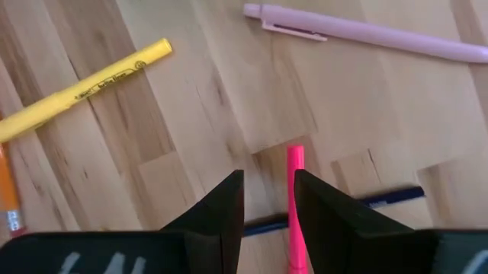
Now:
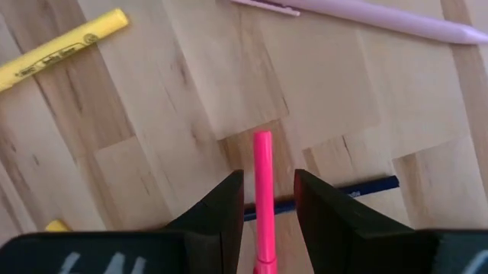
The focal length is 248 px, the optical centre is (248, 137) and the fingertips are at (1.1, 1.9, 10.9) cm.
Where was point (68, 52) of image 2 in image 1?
[120, 76]
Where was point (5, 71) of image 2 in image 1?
[67, 95]
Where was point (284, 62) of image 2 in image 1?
[313, 82]
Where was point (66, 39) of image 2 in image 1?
[119, 66]
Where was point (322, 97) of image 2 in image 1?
[347, 114]
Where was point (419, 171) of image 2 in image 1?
[443, 182]
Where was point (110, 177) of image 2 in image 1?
[151, 188]
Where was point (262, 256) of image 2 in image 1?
[294, 262]
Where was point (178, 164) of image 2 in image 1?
[215, 176]
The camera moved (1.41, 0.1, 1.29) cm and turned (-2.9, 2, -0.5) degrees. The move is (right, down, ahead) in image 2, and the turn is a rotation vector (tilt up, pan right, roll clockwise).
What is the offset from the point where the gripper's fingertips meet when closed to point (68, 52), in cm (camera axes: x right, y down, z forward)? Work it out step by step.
Same point in image 1: (120, 76)
Lens distortion: small
Corrected for the turn = (120, 76) rotated by (2.9, -2, 0.5) degrees = (108, 60)
Shift in x = 108 - 68 = 40 px
Pixels from centre = 108 - 248 = -140 px
Depth = (focal length * move right - pixels from centre * move ahead) / shift = (248 * 1.41 - (-140) * 1.29) / 40 = (349.68 - (-180.6)) / 40 = 530.28 / 40 = 13.3 cm
Right of the camera: about -9.8 cm
Down from the camera: about -4.6 cm
From the fingertips = (right, down, depth) - fingertips = (-9.8, -4.6, 13.3) - (1.1, 1.9, 10.9) = (-10.9, -6.5, 2.4) cm
Between the fingers? no
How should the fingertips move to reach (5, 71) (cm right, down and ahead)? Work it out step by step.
Same point in image 1: (67, 95)
Lens distortion: small
Corrected for the turn = (67, 95) rotated by (2.9, -2, 0.5) degrees = (52, 79)
Shift in x = 52 - 5 = 47 px
Pixels from centre = 52 - 248 = -196 px
Depth = (focal length * move right - pixels from centre * move ahead) / shift = (248 * 1.41 - (-196) * 1.29) / 47 = (349.68 - (-252.84)) / 47 = 602.52 / 47 = 12.8 cm
Right of the camera: about -12.7 cm
Down from the camera: about -3.4 cm
From the fingertips = (right, down, depth) - fingertips = (-12.7, -3.4, 12.8) - (1.1, 1.9, 10.9) = (-13.8, -5.3, 1.9) cm
Between the fingers? no
